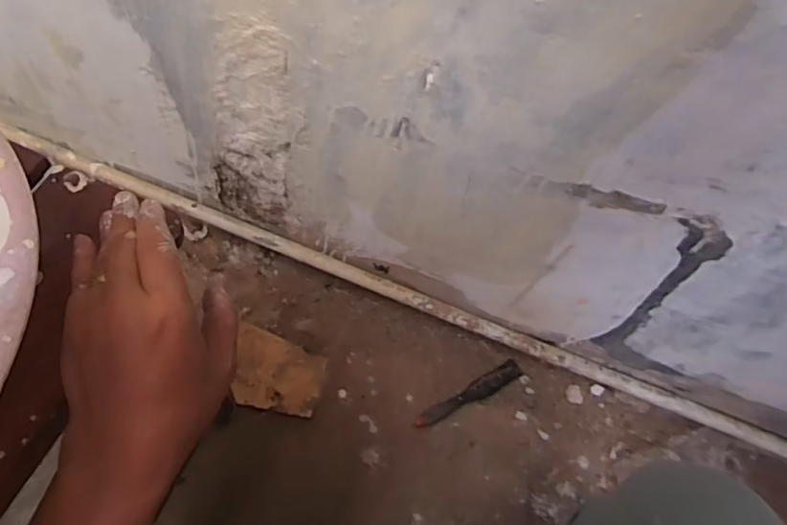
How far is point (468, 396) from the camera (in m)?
0.762
